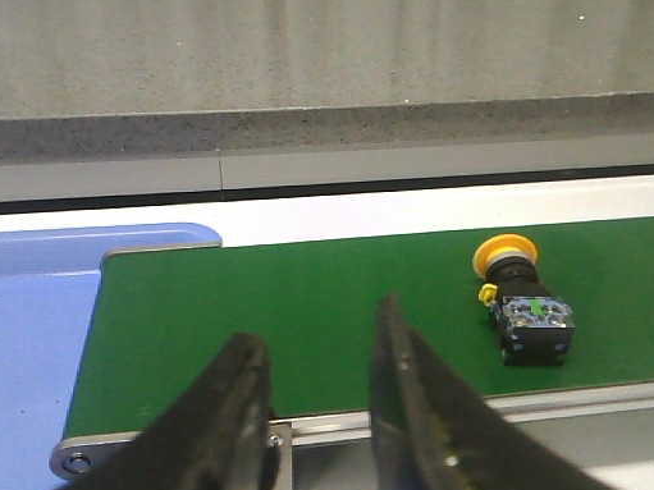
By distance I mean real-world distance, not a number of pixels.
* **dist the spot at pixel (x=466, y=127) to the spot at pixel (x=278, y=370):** 35 centimeters.
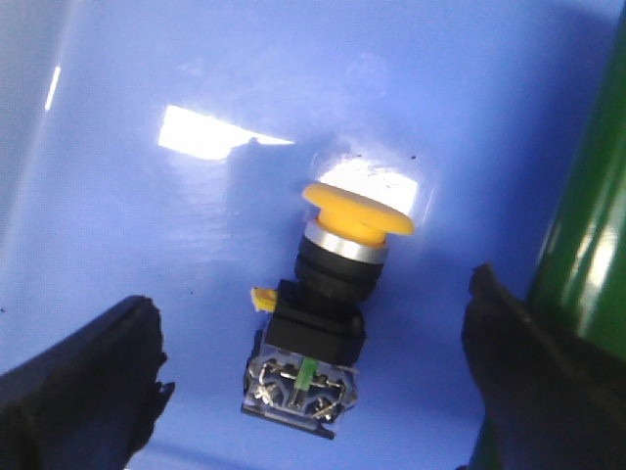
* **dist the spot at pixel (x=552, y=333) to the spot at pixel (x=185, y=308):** 14 centimeters.
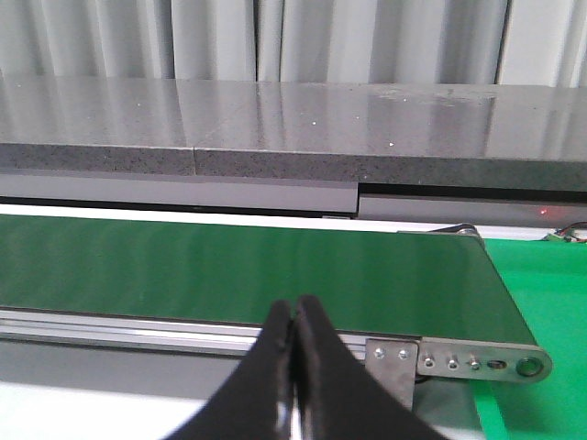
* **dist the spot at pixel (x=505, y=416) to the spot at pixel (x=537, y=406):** 3 centimeters.
